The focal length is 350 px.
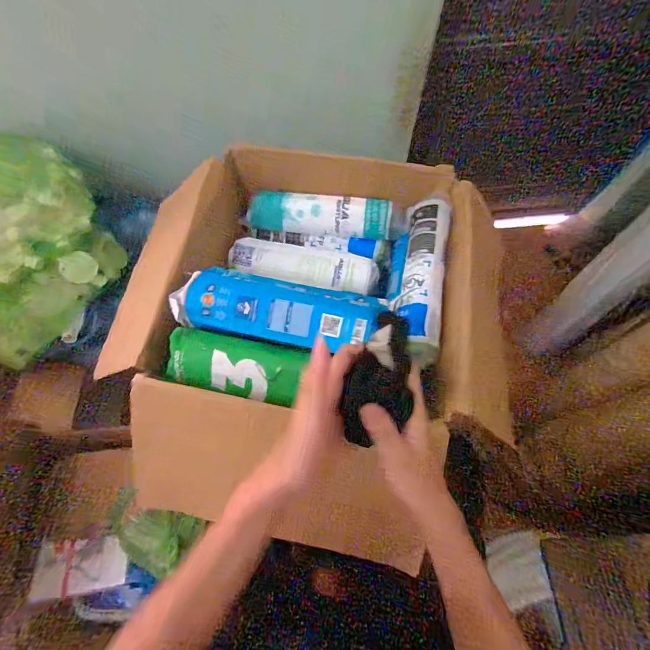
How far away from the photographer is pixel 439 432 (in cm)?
36.0

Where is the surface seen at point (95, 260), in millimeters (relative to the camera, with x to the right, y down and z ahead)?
(-505, -141, 764)

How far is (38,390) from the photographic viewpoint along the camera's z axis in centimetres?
71.9

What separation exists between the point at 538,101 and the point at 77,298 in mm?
913

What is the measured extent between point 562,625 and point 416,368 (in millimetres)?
664

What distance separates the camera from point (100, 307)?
77.4cm

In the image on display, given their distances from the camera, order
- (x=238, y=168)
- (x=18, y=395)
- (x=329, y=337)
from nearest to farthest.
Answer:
(x=329, y=337), (x=238, y=168), (x=18, y=395)

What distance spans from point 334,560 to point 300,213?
543mm

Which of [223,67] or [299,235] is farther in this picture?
[223,67]

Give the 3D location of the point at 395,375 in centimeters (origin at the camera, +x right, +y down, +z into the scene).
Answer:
(5.9, 4.2, 28.9)

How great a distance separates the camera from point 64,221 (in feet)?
2.360

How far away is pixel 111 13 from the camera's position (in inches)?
27.14

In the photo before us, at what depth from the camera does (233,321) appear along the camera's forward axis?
1.507ft

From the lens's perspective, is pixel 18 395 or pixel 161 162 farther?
pixel 161 162

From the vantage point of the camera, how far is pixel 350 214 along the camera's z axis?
63.2cm

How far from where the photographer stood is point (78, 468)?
2.456 ft

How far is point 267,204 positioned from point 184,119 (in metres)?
0.422

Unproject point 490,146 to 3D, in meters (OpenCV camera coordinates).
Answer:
(0.272, -0.293, 0.569)

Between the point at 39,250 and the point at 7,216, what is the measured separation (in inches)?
3.74

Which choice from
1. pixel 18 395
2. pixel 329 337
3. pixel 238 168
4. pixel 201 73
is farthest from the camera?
pixel 201 73

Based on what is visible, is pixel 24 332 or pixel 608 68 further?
pixel 24 332

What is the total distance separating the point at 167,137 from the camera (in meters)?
0.854

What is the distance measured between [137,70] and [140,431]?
2.587 feet
